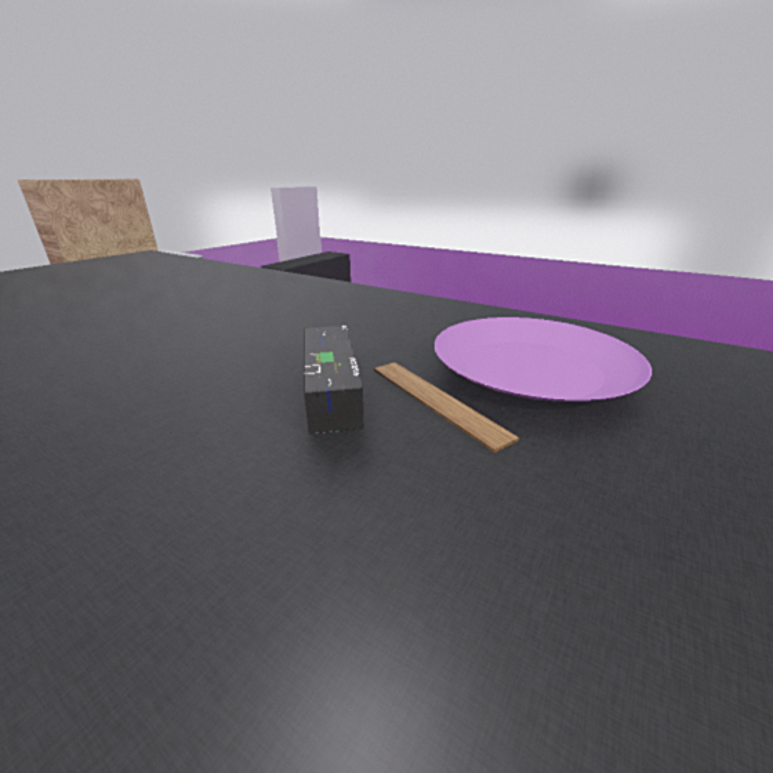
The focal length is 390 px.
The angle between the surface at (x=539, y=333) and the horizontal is 27 degrees.
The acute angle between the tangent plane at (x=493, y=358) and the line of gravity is 90 degrees.
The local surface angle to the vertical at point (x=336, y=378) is 90 degrees.
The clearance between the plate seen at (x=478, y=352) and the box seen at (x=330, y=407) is 3.6 inches.
